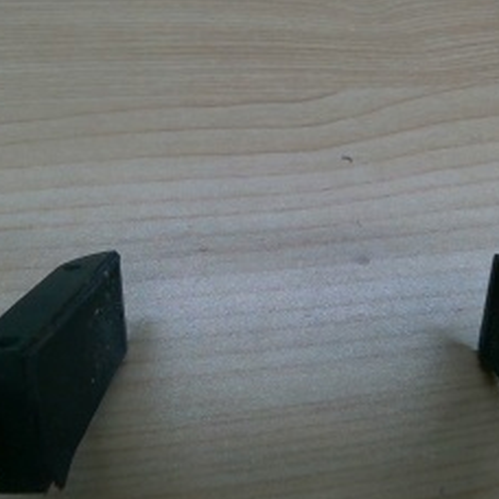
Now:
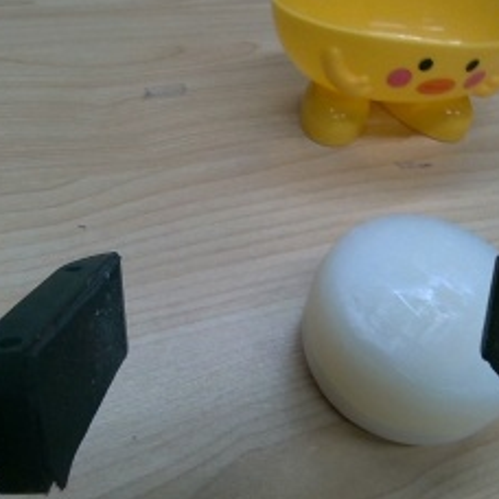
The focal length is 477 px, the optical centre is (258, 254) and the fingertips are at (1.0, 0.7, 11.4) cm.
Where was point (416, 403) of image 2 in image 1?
out of view
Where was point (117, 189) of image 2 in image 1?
[390, 110]
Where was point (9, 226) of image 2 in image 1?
[255, 147]
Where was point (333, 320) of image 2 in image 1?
out of view
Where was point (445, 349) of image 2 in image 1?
out of view
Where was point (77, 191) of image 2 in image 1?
[339, 108]
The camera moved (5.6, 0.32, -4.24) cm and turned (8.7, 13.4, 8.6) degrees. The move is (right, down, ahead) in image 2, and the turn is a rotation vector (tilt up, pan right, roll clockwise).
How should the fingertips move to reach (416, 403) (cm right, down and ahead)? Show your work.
In image 1: out of view, so can't triangulate
Depth by eye ≈ 12.1 cm
Right of the camera = (x - centre x) * depth / focal length = (416 - 258) * 12.1 / 477 = 4.0 cm
Down from the camera = (y - centre y) * depth / focal length = (403 - 254) * 12.1 / 477 = 3.8 cm
From the fingertips = (right, down, depth) - fingertips = (4.0, 3.8, 12.1) - (1.0, 0.7, 11.4) = (3.0, 3.1, 0.7) cm
Between the fingers? no
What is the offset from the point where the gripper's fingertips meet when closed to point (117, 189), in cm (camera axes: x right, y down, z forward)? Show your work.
In image 1: (390, 110)
Lens distortion: small
Without the rotation = (390, 110) rotated by (-8.7, -13.4, -8.6) degrees = (257, 181)
Parallax in x = 257 - 117 = 140 px
Pixels from centre = 257 - 258 = -1 px
Depth = (focal length * move right - pixels from centre * move ahead) / parallax = (477 * 5.6 - (-1) * (-4.24)) / 140 = (2671.2 - 4.24) / 140 = 2666.96 / 140 = 19.0 cm
Right of the camera = (x - centre x) * depth / focal length = (117 - 258) * 19.0 / 477 = -5.6 cm
Down from the camera = (y - centre y) * depth / focal length = (189 - 254) * 19.0 / 477 = -2.6 cm
From the fingertips = (right, down, depth) - fingertips = (-5.6, -2.6, 19.0) - (1.0, 0.7, 11.4) = (-6.6, -3.3, 7.6) cm
Between the fingers? no
